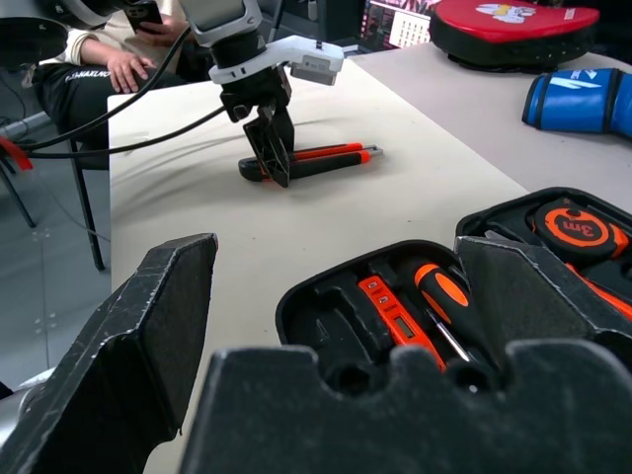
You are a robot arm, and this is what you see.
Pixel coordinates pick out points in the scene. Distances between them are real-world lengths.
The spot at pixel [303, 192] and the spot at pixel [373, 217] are 76 millimeters apart.
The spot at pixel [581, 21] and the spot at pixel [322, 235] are 510 millimeters apart.
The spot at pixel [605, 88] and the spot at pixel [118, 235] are 520 millimeters apart.
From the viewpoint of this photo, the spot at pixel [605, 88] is 423 millimeters away.
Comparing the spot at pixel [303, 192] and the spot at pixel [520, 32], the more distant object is the spot at pixel [520, 32].
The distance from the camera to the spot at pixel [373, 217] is 352 millimeters.
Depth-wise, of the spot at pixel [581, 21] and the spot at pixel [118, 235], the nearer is the spot at pixel [118, 235].
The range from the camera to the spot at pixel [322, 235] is 338 millimeters.
